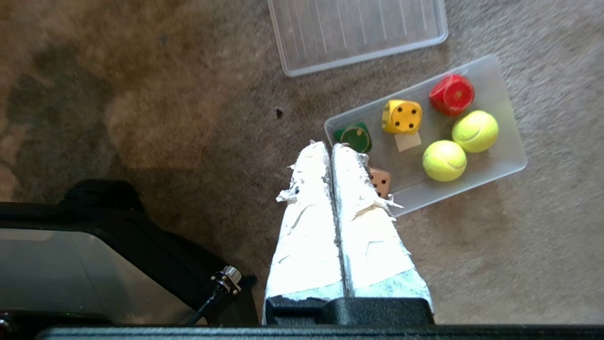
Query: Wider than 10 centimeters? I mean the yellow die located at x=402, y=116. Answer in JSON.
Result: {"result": false}
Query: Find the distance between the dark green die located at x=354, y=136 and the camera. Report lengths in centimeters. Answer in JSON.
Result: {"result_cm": 48.0}
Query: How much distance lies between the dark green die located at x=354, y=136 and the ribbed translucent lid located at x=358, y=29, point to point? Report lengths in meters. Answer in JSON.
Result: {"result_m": 0.184}
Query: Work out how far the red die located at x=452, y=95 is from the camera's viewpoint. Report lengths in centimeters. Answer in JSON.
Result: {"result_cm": 47.0}
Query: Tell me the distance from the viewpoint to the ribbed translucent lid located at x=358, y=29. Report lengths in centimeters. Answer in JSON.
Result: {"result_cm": 50.6}
